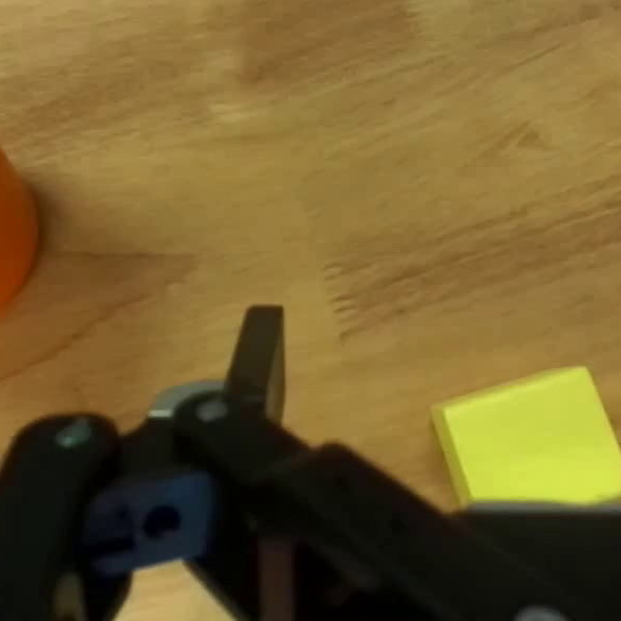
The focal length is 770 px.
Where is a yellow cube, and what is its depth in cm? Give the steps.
Location: (531, 446)
Opposite edges: (452, 473), (609, 426)
Size in the image = sqrt((609 - 452)^2 + (473 - 426)^2) = 164 px
Real size ≈ 3.5 cm
Distance from the camera = focal length * real size / size in the image = 770 * 3.5 / 164 = 16.4 cm
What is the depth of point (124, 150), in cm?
23.1
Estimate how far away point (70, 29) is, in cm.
24.8
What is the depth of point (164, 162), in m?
0.229
